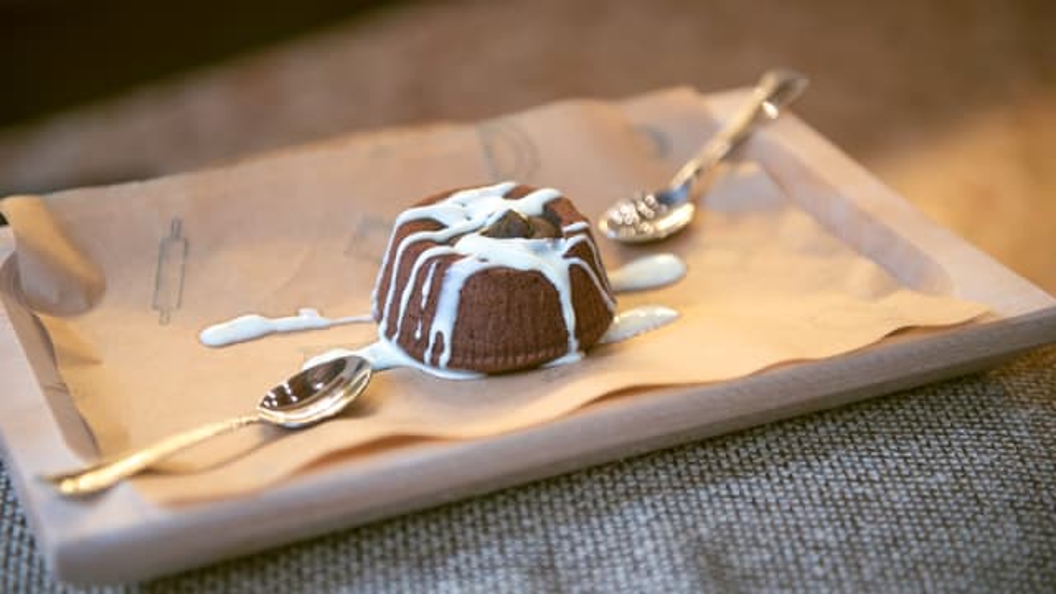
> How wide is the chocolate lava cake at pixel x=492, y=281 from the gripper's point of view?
Best guess: 8.2 cm.
